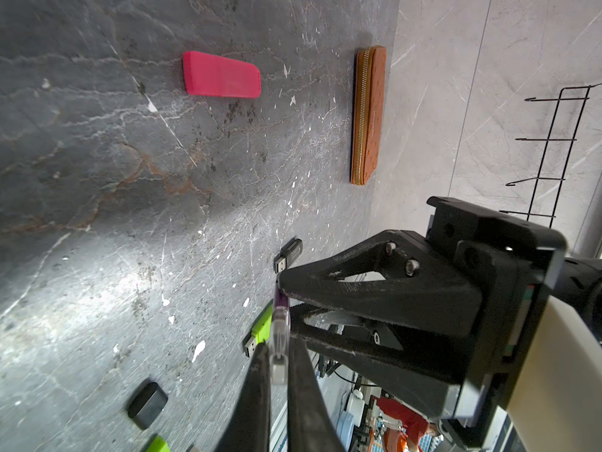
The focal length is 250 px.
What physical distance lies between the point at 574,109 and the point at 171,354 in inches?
31.80

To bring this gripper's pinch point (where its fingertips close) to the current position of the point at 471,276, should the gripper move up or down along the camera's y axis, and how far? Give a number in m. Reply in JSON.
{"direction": "up", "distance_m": 0.029}

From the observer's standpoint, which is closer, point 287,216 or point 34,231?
point 34,231

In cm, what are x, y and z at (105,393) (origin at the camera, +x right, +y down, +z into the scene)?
(-9.1, 7.3, 11.3)

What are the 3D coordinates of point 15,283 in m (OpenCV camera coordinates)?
(-0.094, 0.018, 0.076)

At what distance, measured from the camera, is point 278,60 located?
18.9 centimetres

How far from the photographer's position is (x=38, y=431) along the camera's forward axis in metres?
0.091

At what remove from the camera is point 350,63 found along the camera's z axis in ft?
1.114

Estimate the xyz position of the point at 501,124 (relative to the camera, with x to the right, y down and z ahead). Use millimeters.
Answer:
(455, -218, 612)

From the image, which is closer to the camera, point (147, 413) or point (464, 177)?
point (147, 413)

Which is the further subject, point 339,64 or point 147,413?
point 339,64

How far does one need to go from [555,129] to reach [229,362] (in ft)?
2.491

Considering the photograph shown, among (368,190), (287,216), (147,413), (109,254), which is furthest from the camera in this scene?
(368,190)

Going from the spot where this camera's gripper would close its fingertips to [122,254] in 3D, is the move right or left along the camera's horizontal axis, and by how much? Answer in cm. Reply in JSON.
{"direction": "left", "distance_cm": 7.2}

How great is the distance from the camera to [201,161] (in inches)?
5.47

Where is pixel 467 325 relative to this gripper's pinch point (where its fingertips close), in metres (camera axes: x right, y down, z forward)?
(0.071, -0.012, 0.006)

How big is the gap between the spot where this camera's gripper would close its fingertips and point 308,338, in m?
0.020

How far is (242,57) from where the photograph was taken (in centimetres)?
15.2

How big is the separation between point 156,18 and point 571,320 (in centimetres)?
19.2

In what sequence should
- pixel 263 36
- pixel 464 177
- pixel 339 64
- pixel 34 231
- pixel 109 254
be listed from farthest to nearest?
pixel 464 177 > pixel 339 64 > pixel 263 36 > pixel 109 254 > pixel 34 231

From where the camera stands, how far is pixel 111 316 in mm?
108

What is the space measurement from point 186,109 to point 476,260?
14.5 cm

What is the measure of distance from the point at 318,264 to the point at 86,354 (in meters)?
0.108

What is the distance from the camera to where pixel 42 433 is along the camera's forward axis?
0.303 ft

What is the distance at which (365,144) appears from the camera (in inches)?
15.94

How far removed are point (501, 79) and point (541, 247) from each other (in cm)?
68.4

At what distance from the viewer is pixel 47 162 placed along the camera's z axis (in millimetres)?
78
